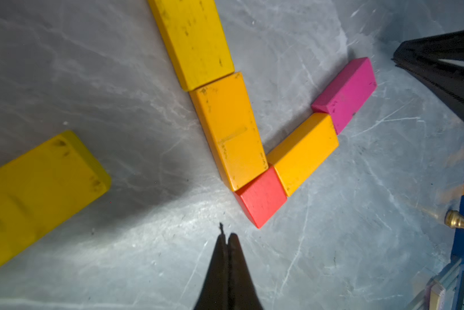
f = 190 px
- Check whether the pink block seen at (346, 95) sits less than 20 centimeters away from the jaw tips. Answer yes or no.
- yes
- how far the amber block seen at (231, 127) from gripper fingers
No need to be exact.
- I'd put it at 6 centimeters.
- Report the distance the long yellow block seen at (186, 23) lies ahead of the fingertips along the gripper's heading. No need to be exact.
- Roughly 4 centimeters.
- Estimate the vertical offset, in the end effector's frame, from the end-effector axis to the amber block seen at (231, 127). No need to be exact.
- The TCP, moving up or down in the end effector's frame to center on the amber block seen at (231, 127), needs to go 4 centimeters up.
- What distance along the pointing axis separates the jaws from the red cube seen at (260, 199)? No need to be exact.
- About 3 centimeters.
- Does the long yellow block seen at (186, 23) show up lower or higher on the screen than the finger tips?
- The long yellow block seen at (186, 23) is higher in the photo.
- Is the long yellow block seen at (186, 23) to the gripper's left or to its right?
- Should be left.
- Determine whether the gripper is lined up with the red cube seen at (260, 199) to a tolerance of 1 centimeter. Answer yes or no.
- no
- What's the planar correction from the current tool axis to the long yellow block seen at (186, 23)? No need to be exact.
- It's 2 centimeters to the left and 9 centimeters up in the gripper's frame.
